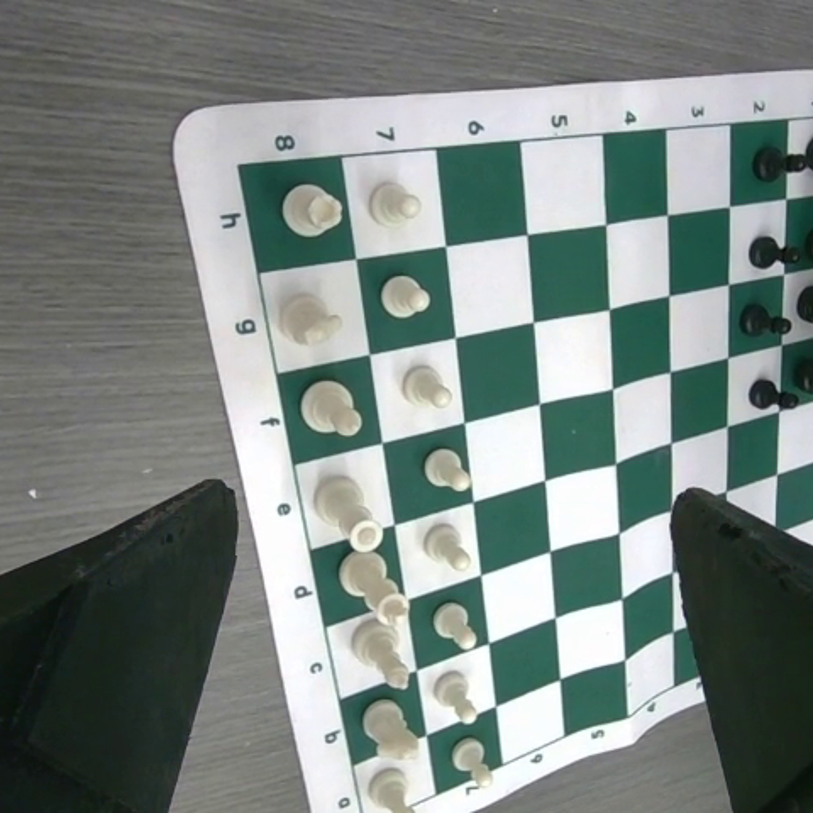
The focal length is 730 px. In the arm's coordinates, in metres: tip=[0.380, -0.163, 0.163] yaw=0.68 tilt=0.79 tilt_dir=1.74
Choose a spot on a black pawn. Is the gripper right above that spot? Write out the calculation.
Black pawn: at (766, 253)
Spot straight below the gripper: (289, 386)
Gap right in the picture: about 0.234 m
Gap up in the picture: about 0.050 m
Picture right, in the arm's axes = (cos(yaw), sin(yaw)) = (cos(0.68), sin(0.68)) = (0.778, 0.629)
Picture up, in the arm's axes = (-sin(yaw), cos(yaw)) = (-0.629, 0.778)
Move = gap right * picture right + gap up * picture up = 0.234 * (0.778, 0.629) + 0.050 * (-0.629, 0.778) = (0.151, 0.186) m
Target = tip + move = (0.380, -0.163) + (0.151, 0.186) = (0.531, 0.023) m
Length of the move = sqrt(0.151^2 + 0.186^2) = 0.240 m
Lined up (within 0.02 m)? 0.240 >= 0.02, so no
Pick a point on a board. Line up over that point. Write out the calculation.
Board: at (597, 210)
Spot straight below the gripper: (289, 386)
Gap right in the picture: about 0.133 m
Gap up in the picture: about 0.067 m
Picture right, in the arm's axes = (cos(yaw), sin(yaw)) = (cos(0.68), sin(0.68)) = (0.778, 0.629)
Picture up, in the arm's axes = (-sin(yaw), cos(yaw)) = (-0.629, 0.778)
Move = gap right * picture right + gap up * picture up = 0.133 * (0.778, 0.629) + 0.067 * (-0.629, 0.778) = (0.061, 0.136) m
Target = tip + move = (0.380, -0.163) + (0.061, 0.136) = (0.441, -0.027) m
Length of the move = sqrt(0.061^2 + 0.136^2) = 0.149 m
Lined up already (within 0.02 m)? 0.149 >= 0.02, so no
